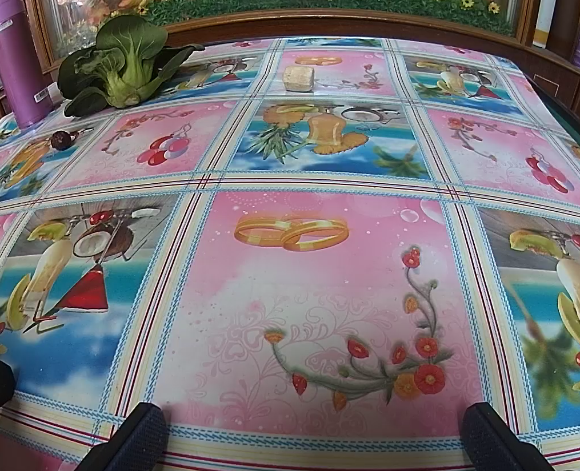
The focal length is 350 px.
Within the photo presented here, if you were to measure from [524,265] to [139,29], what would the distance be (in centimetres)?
40.8

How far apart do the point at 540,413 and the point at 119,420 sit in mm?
159

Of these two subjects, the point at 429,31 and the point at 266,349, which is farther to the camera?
the point at 429,31

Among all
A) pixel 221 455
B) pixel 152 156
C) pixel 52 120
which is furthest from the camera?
pixel 52 120

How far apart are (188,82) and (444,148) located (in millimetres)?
296

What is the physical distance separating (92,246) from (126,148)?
11.7 cm

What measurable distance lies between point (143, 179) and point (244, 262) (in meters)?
0.110

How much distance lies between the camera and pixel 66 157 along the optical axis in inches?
10.66

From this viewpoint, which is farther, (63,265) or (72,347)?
(63,265)

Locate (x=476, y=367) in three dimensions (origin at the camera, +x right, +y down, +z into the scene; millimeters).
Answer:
(71, 48, 112)

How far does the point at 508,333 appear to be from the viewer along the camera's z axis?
0.122 meters

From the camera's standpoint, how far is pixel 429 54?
0.393 meters

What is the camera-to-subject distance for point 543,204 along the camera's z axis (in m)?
0.187

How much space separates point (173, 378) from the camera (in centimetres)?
11.7

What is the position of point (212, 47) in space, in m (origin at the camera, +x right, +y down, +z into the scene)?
(-0.113, -0.278, 0.454)

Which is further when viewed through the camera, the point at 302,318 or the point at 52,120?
the point at 52,120

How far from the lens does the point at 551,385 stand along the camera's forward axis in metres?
0.102

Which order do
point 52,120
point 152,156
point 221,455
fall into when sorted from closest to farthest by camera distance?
1. point 221,455
2. point 152,156
3. point 52,120

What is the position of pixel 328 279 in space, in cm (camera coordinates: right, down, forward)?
(1.6, 1.9, 14.8)

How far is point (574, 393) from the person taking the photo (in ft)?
0.320

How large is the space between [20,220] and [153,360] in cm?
18.1

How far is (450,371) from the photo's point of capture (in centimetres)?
11.2

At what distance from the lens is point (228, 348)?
12.6 cm
